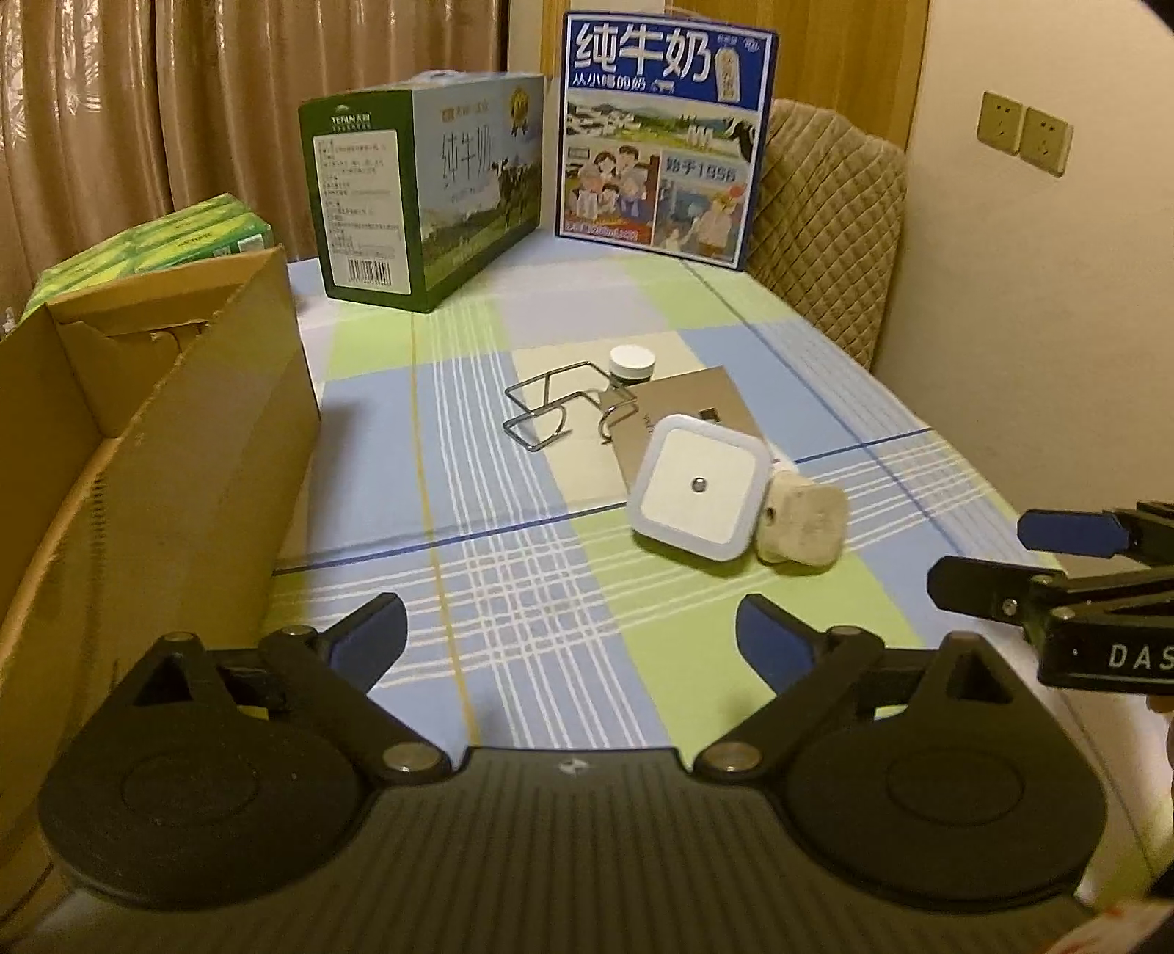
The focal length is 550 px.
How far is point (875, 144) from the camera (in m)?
0.631
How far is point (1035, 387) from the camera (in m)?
0.620
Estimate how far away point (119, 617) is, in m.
0.121
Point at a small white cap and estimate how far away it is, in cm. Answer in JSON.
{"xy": [629, 362], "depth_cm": 35.9}
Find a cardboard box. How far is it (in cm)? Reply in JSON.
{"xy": [161, 415], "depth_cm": 15.3}
